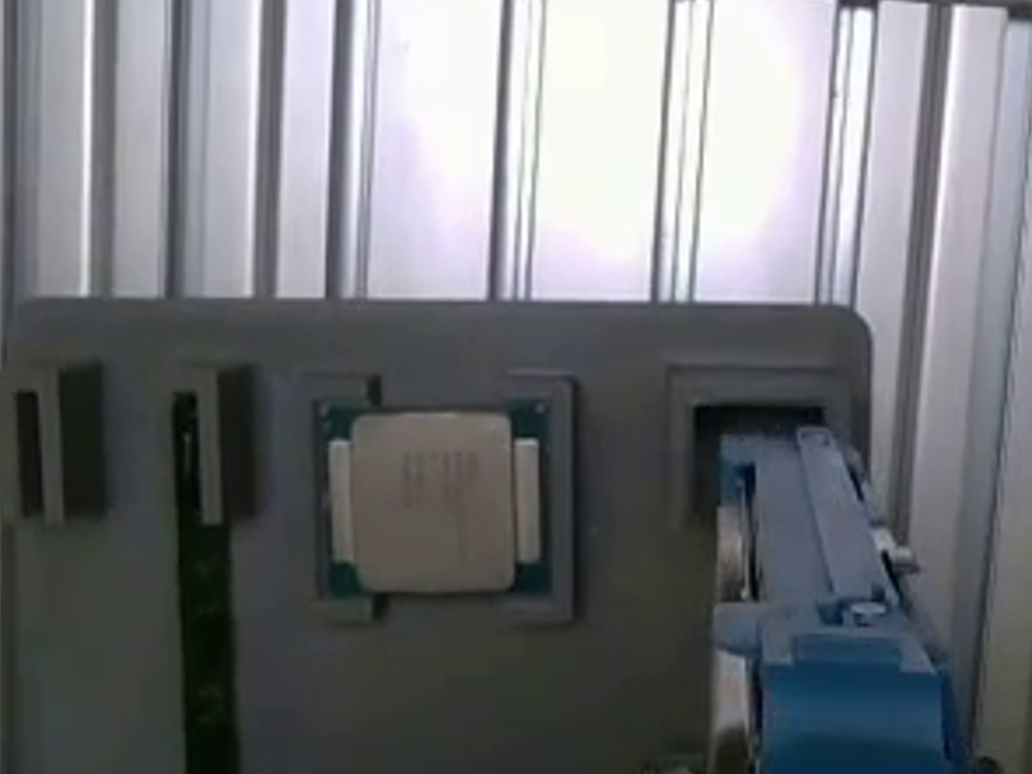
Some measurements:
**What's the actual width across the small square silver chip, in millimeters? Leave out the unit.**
38

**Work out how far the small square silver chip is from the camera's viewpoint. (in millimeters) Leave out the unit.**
317

